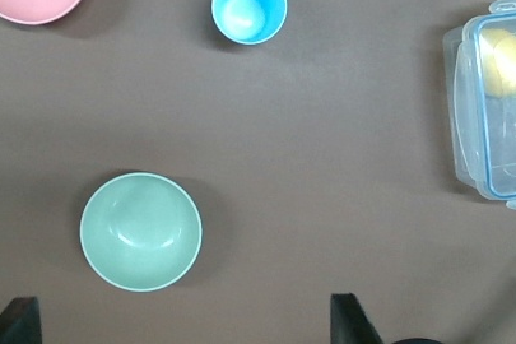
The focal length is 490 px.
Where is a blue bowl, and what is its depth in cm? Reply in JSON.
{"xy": [249, 4], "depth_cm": 57.5}
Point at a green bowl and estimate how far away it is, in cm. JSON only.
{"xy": [142, 227], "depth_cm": 59.3}
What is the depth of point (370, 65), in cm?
59.0
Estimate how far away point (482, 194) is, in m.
0.551
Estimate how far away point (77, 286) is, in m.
0.602
